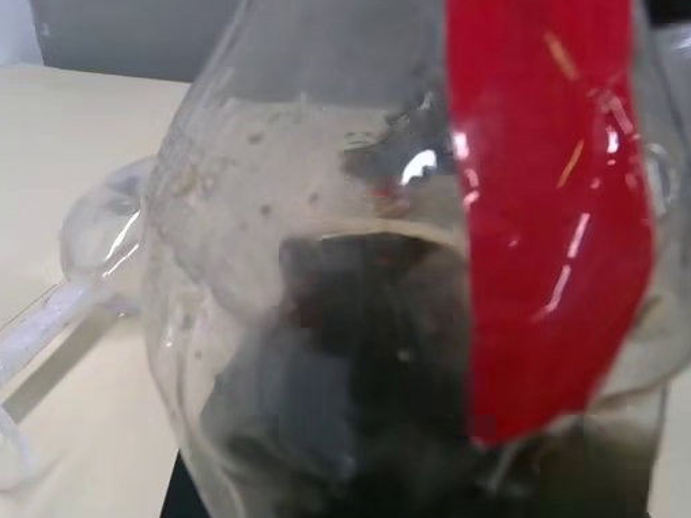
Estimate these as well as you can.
1. Range to the spot at pixel (310, 367)?
A) 6.2 cm
B) 9.6 cm
B
2. How far from the camera would you say the spot at pixel (297, 252) is?
A) 16.3 cm
B) 9.3 cm
A
3. I need to know: is the spot at pixel (106, 201) nearer the camera than the spot at pixel (264, 365) is?
A) Yes
B) No
B
